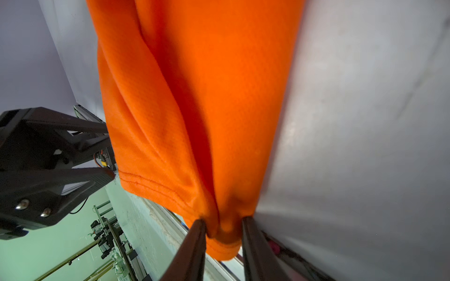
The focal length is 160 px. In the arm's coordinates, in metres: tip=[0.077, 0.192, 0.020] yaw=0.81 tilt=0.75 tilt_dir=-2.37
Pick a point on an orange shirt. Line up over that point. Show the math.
Orange shirt: at (194, 61)
Going straight down, the gripper lands at: (223, 227)
Offset right in the image ~ -0.014 m
Offset up in the image ~ 0.085 m
Image right, in the arm's axes = (cos(yaw), sin(yaw)) = (cos(0.81), sin(0.81)) = (0.689, 0.724)
Image up, in the arm's axes = (-sin(yaw), cos(yaw)) = (-0.724, 0.689)
Move = offset right * image right + offset up * image up = -0.014 * (0.689, 0.724) + 0.085 * (-0.724, 0.689) = (-0.071, 0.048) m
New position = tip + move = (0.077, 0.192) + (-0.071, 0.048) = (0.006, 0.240) m
Length of the move = sqrt((-0.071)**2 + 0.048**2) = 0.086 m
Lined up already (within 0.02 m)? 0.086 >= 0.02, so no
